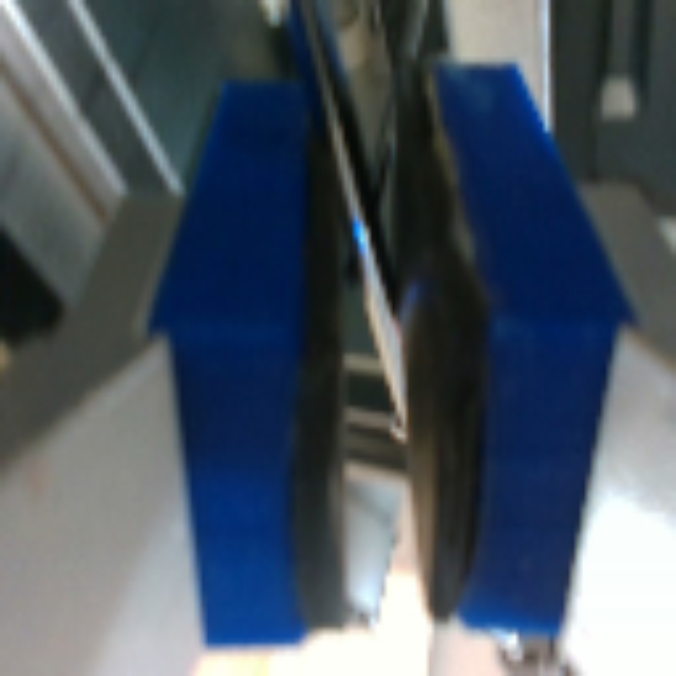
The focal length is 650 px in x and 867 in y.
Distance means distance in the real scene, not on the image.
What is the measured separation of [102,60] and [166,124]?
22 mm

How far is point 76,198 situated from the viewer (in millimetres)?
131

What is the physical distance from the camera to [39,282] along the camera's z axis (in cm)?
12.4

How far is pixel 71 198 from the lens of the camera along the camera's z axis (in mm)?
130

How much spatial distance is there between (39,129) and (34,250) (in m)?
0.017

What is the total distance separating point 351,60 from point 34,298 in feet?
0.412

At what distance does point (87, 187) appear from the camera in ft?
0.435

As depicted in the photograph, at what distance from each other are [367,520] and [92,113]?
0.110 metres

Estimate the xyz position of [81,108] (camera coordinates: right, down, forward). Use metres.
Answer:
(-0.051, -0.034, 0.129)

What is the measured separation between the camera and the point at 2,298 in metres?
0.117

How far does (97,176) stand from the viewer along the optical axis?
0.133 metres

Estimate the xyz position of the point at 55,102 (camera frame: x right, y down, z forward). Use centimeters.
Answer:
(-5.4, -3.3, 12.5)

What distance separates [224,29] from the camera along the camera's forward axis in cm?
17.8

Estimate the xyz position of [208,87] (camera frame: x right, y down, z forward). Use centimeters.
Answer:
(-3.4, -4.9, 17.0)

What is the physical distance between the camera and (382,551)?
0.630 ft

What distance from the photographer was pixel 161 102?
0.152m
